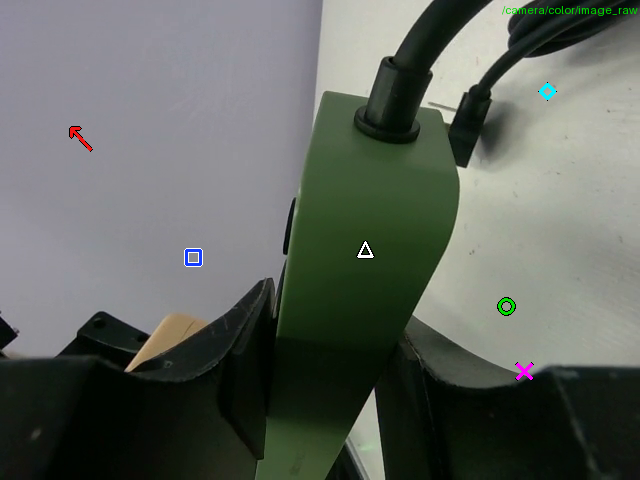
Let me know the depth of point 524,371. 34 millimetres.
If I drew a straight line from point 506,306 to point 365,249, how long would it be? 183 millimetres.
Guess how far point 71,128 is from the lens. 512 millimetres.
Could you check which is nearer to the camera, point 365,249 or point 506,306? Point 365,249.
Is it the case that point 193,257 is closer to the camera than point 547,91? No.
